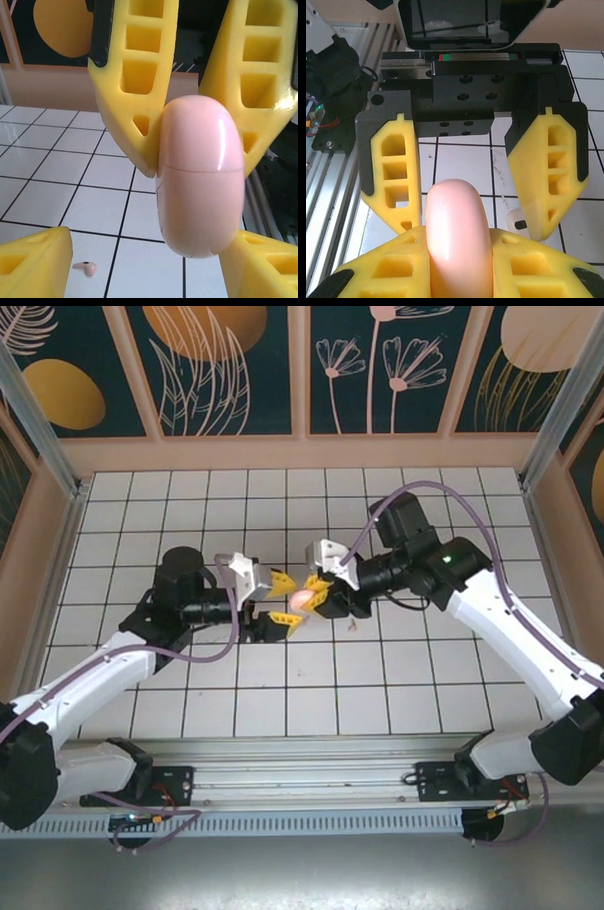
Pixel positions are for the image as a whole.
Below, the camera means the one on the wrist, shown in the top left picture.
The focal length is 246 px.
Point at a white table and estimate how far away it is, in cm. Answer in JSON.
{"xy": [6, 174], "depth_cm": 49.2}
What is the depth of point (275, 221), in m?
0.408
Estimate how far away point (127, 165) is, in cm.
52.1
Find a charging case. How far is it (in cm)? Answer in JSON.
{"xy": [199, 180], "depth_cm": 5.7}
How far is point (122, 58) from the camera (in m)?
0.074
